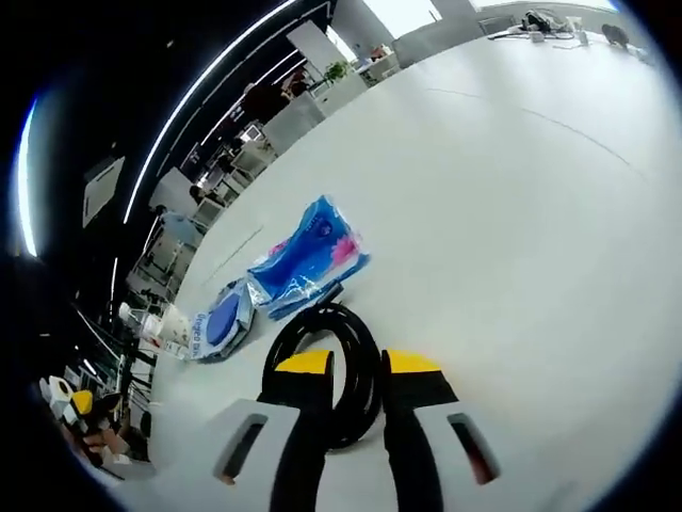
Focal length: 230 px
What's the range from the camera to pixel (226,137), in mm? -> 2717
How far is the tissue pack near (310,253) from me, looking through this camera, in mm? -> 231
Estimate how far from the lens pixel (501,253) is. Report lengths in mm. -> 120
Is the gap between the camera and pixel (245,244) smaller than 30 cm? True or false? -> false
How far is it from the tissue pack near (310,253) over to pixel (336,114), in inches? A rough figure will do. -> 29
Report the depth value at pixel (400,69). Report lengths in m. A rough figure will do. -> 2.08
